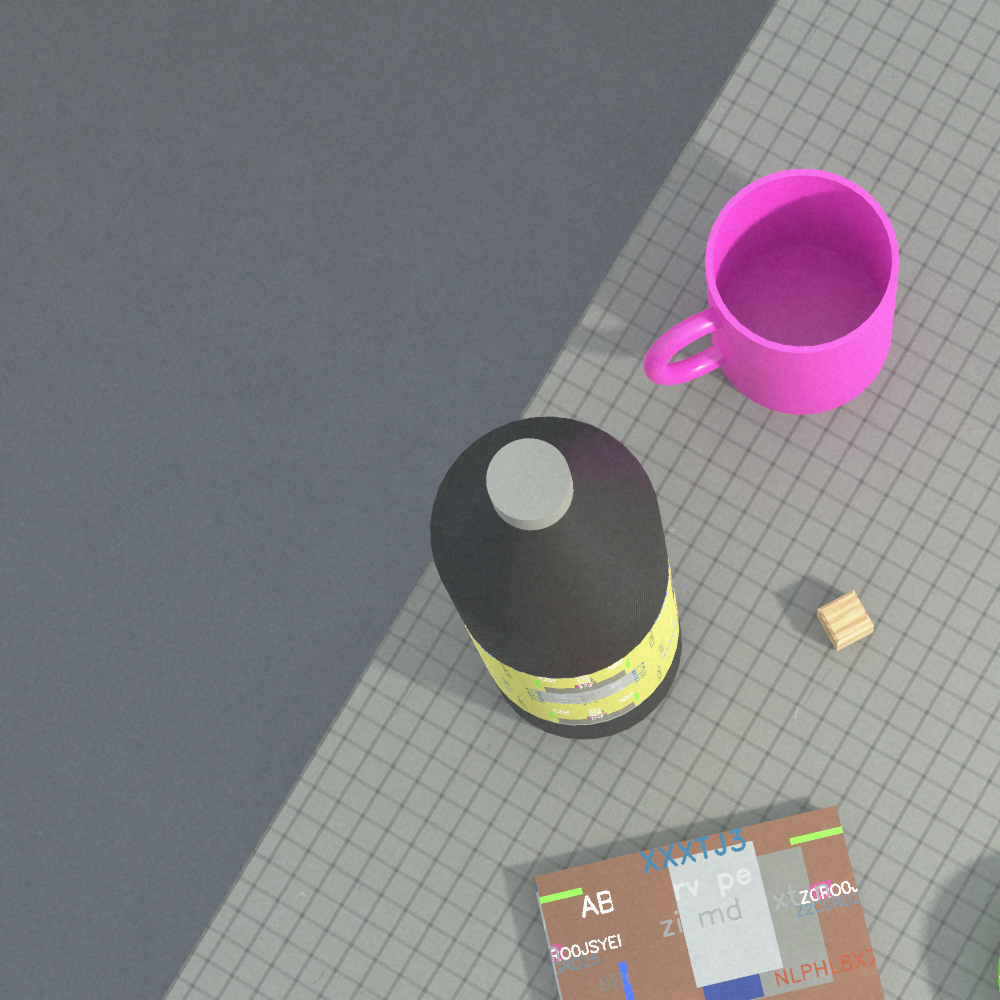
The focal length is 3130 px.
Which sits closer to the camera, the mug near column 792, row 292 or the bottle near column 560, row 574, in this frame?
the bottle
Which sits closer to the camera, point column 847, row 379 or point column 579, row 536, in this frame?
point column 579, row 536
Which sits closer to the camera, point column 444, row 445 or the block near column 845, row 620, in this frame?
the block near column 845, row 620
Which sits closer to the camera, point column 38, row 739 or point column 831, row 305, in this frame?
point column 831, row 305
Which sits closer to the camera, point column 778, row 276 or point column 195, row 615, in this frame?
point column 778, row 276
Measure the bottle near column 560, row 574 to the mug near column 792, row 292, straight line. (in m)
0.33 meters
